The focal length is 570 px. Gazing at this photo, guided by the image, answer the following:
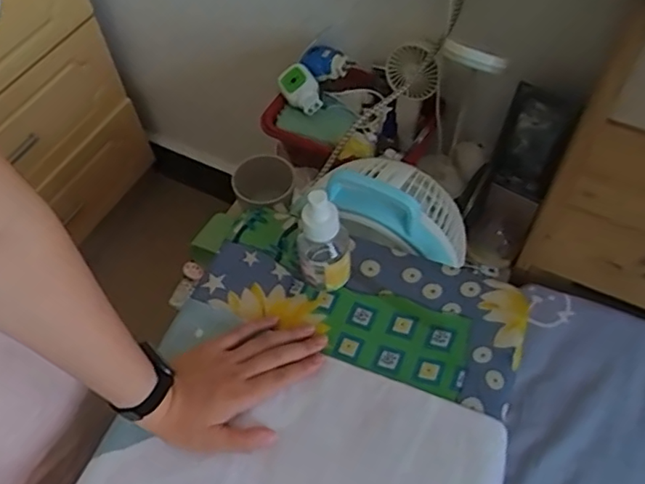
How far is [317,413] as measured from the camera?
47.1 centimetres

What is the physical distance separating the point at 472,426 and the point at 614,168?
31.1 centimetres

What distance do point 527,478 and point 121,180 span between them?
3.388 ft

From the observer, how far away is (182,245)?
4.692 ft

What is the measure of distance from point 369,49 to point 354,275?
0.41 meters

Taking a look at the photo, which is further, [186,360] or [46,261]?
[186,360]

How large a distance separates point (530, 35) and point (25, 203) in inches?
31.94

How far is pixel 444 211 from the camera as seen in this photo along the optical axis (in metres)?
0.65

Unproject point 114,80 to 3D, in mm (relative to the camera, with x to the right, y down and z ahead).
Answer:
(-418, -325, 1140)

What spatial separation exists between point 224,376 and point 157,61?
2.891ft

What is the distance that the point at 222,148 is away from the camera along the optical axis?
4.152 feet

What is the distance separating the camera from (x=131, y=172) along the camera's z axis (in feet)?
4.23

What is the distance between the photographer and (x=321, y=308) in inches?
20.81

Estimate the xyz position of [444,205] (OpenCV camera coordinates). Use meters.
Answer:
(0.140, -0.042, 0.650)

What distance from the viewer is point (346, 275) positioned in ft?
1.73

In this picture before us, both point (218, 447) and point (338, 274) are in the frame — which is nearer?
point (218, 447)

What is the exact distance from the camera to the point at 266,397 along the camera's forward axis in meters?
0.48

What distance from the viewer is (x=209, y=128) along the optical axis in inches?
48.77

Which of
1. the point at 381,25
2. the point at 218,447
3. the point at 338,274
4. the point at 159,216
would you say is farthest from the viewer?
the point at 159,216

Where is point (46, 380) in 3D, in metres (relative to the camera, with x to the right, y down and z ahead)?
(-0.231, 0.116, 0.474)

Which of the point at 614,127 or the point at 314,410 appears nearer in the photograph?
the point at 314,410

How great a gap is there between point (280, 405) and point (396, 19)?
0.53 metres

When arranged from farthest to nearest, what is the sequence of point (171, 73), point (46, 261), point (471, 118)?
point (171, 73) > point (471, 118) > point (46, 261)
